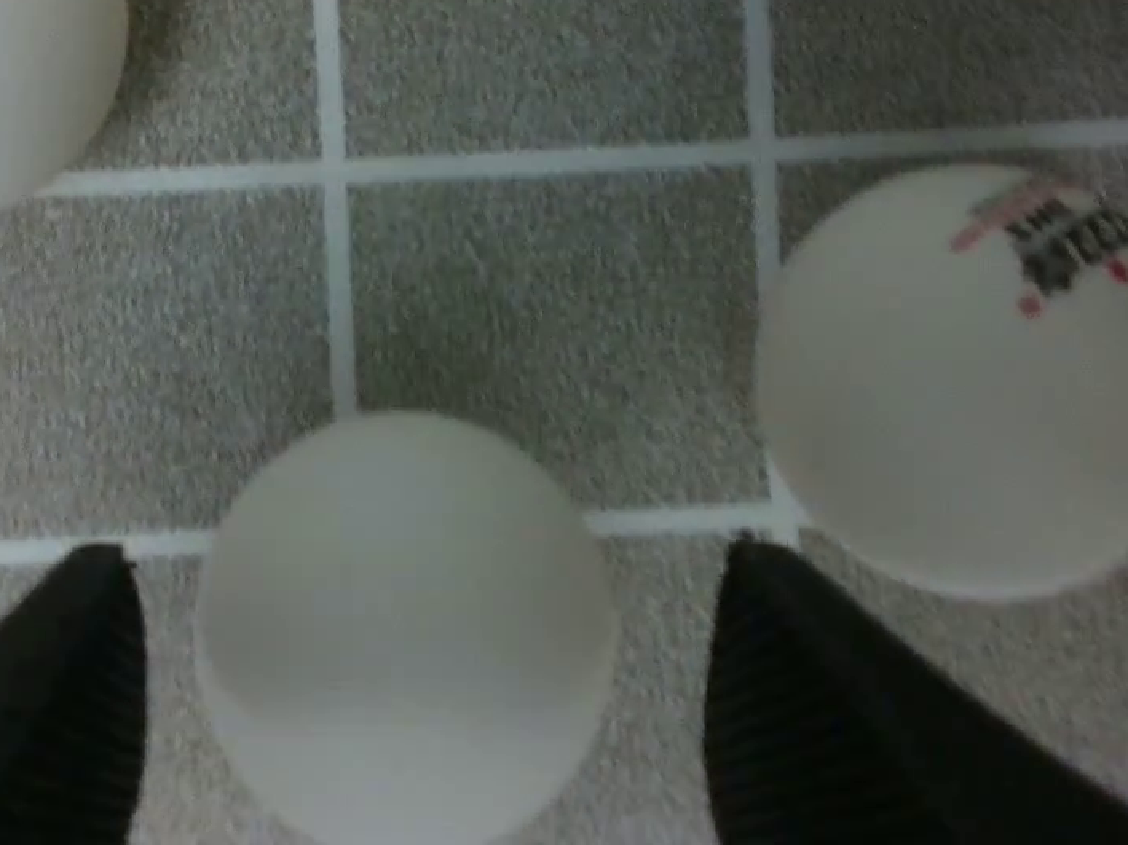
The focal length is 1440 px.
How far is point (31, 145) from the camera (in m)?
0.14
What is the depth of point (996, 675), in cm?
15.8
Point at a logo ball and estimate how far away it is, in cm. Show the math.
Position in the image: (983, 381)
Endpoints: (981, 163), (981, 601)
Apparent span = 601 - 163 = 438 px
Physical span ~ 3.9 cm
Distance = focal length * physical span / apparent span = 1440 * 3.9 / 438 = 12.8 cm
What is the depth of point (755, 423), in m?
0.16
